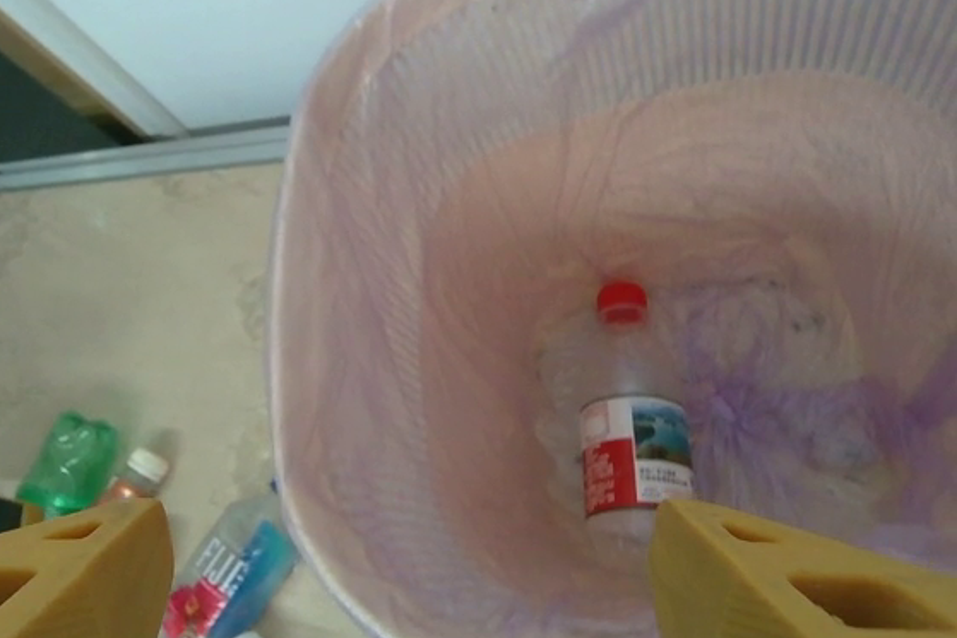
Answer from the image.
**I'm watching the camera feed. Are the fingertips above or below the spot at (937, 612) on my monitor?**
Above.

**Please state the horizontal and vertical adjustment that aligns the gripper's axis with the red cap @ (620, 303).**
Right: 13.7cm, then down: 13.7cm.

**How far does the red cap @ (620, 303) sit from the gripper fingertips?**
Approximately 37.7cm.

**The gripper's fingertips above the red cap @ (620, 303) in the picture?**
No.

